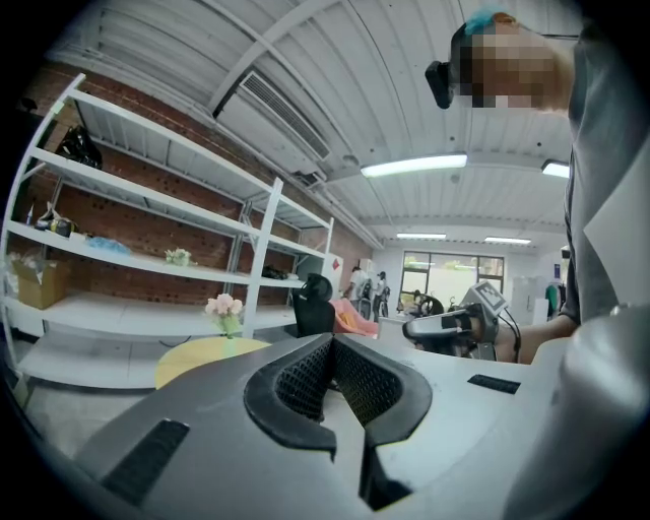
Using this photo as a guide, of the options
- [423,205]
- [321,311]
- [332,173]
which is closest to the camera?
[321,311]

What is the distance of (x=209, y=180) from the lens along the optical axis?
1222mm

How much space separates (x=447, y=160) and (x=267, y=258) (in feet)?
8.177

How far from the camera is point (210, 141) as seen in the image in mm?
1245

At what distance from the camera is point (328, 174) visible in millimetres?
2419

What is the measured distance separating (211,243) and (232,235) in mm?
248

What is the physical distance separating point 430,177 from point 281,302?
3067 millimetres

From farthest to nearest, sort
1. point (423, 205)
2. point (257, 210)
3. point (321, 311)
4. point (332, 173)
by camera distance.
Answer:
point (423, 205) → point (332, 173) → point (257, 210) → point (321, 311)

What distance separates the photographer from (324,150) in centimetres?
169.0

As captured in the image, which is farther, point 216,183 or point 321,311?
point 216,183

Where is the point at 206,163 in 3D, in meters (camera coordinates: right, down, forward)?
(-0.985, -0.791, 0.933)

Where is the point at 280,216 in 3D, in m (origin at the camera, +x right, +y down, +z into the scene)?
(-0.673, -0.619, 2.107)

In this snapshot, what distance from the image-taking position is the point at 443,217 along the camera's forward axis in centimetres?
296.8

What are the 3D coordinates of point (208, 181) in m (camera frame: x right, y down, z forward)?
(-1.225, -0.811, 1.245)

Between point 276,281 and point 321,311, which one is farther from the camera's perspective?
point 276,281

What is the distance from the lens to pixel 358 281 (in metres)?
2.738

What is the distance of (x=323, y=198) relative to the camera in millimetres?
2593

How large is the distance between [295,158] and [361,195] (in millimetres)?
1655

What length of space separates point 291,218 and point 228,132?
1.358 meters

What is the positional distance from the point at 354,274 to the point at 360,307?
0.609 metres

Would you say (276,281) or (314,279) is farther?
(276,281)

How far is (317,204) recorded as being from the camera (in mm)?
2923

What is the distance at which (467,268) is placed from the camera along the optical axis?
13.186 feet
